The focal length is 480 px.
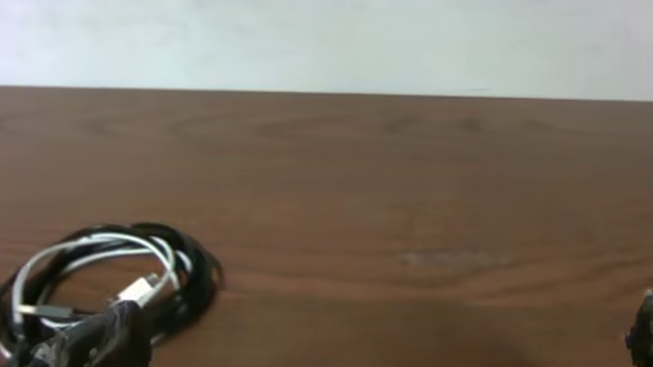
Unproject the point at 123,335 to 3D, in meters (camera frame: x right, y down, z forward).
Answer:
(-0.034, 0.025, 0.085)

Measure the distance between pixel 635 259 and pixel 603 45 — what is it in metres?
0.316

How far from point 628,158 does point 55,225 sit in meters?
0.526

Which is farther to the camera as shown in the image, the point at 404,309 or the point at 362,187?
the point at 362,187

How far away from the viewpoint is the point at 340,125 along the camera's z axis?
53.9 centimetres

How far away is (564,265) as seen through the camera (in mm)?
337

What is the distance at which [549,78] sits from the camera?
0.568 metres

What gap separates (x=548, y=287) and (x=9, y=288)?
0.358 m

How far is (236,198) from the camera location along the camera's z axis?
0.431 metres

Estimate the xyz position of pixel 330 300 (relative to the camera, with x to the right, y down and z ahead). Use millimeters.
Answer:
(4, 78, 324)

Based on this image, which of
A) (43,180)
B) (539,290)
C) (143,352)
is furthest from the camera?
(43,180)

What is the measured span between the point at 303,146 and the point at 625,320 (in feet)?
1.074

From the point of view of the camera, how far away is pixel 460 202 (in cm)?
40.7

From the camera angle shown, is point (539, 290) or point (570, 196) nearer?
point (539, 290)

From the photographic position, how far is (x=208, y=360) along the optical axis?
11.50 inches

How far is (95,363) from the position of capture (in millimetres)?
78

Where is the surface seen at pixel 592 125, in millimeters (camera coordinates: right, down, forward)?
(304, -66, 516)

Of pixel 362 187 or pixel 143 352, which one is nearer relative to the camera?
pixel 143 352

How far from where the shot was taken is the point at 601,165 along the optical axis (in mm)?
446

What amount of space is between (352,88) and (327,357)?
1.292 feet

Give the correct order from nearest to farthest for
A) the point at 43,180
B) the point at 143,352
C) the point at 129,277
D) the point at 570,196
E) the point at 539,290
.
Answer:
the point at 143,352 → the point at 539,290 → the point at 129,277 → the point at 570,196 → the point at 43,180

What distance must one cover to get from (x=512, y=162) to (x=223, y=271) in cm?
28.8

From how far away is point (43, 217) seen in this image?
41.9cm
